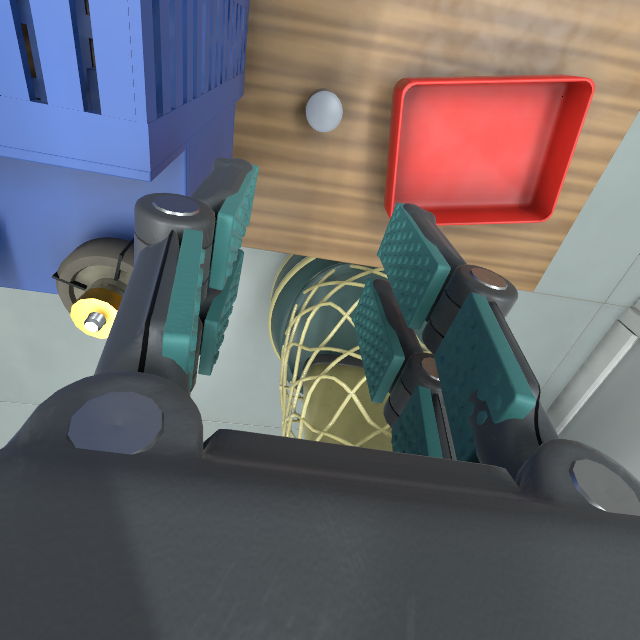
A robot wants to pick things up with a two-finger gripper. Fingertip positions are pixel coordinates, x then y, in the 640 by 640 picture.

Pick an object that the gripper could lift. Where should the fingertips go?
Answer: [[296, 119], [350, 97]]

